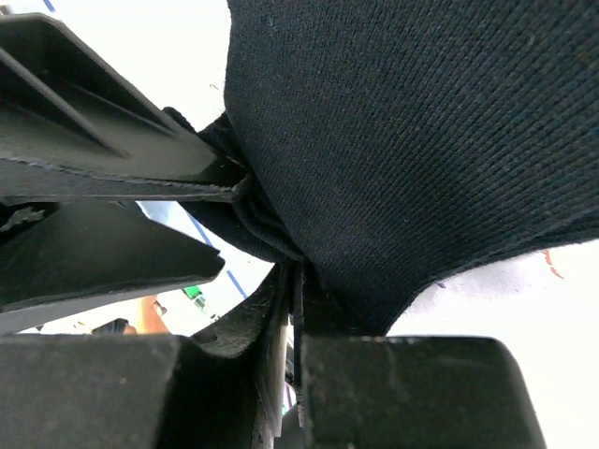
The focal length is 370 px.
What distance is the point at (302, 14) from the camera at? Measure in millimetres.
78 millimetres.
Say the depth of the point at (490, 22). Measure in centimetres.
Maybe 5.2 centimetres.
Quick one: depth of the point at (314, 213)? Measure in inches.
The camera is 4.5 inches from the point at (314, 213).
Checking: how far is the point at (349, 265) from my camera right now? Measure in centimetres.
Looks like 11.5 centimetres.
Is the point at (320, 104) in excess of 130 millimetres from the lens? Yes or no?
No
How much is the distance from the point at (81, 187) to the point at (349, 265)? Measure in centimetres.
Just about 7.7 centimetres.
